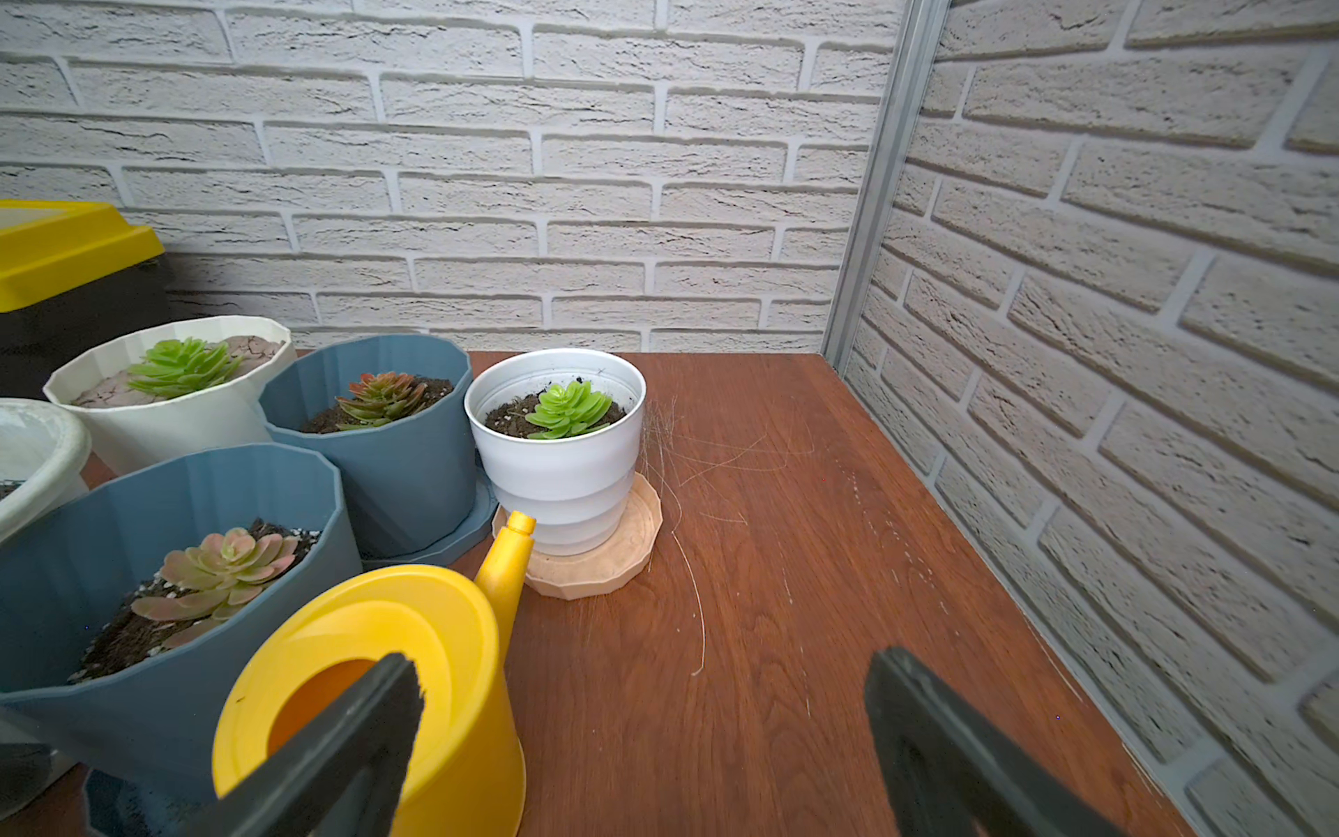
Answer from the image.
Find the true width of the white pot at pixel <565, 480>. I need it in m. -> approx. 0.109m
Estimate the distance from the camera to the succulent at pixel <183, 367>. I need it in m. -> approx. 0.346m
Need the closer of the white pot at pixel <565, 480> and the spout to the camera. -> the spout
Guess the length of the white pot at pixel <565, 480>. I need it in m. -> approx. 0.159m
Any idea how far the white pot at pixel <565, 480> is from the spout at pixel <499, 579>, in m? -> approx. 0.086m
